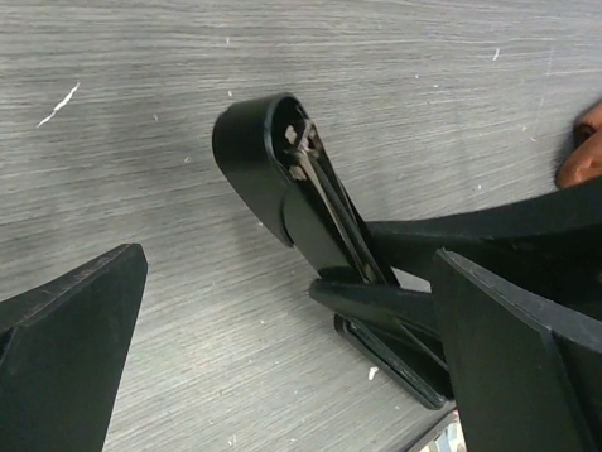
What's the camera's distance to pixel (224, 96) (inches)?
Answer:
9.9 in
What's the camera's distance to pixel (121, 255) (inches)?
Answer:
5.1 in
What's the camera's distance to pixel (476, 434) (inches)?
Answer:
4.5 in
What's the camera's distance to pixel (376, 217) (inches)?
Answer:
12.7 in
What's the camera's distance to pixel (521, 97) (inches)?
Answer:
16.9 in
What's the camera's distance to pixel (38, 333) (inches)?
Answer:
3.4 in
